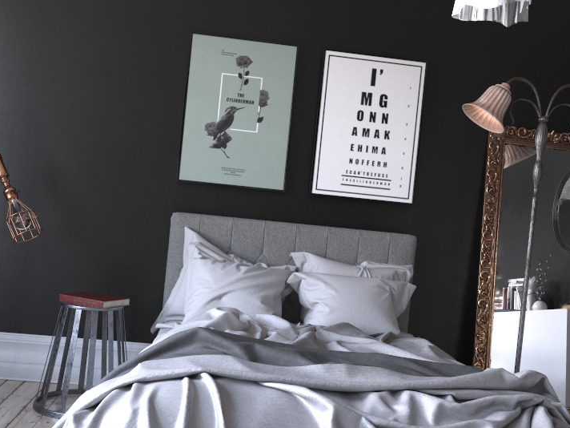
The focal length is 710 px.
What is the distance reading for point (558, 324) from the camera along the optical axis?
531 cm

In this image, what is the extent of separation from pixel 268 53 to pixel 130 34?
0.99 metres

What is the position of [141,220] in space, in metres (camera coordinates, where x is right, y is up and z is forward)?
(-1.04, -0.04, 5.15)

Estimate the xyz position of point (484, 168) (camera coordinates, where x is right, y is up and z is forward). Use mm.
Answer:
(1522, 344, 5400)

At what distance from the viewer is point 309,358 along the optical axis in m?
3.09

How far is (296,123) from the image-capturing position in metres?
5.25

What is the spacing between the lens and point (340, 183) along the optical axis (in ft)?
17.2

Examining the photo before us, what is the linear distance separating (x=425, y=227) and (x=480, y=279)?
0.56m

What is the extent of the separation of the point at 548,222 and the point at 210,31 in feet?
9.51

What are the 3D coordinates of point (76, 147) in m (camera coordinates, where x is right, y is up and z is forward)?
(-1.49, 0.48, 5.10)

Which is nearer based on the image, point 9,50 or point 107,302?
point 107,302

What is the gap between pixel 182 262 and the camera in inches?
197

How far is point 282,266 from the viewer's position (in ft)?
16.4

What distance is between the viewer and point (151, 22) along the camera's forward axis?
5.14m

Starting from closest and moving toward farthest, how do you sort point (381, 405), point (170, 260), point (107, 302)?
point (381, 405)
point (107, 302)
point (170, 260)

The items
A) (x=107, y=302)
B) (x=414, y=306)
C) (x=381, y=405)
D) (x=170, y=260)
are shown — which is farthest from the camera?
(x=414, y=306)

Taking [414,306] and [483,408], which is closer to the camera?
[483,408]

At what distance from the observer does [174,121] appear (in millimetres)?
5162

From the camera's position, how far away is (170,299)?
15.9 ft

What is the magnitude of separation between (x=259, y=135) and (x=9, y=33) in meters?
1.90

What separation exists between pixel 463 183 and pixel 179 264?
7.27 ft

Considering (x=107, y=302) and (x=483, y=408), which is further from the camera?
(x=107, y=302)

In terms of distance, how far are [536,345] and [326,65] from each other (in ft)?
8.56
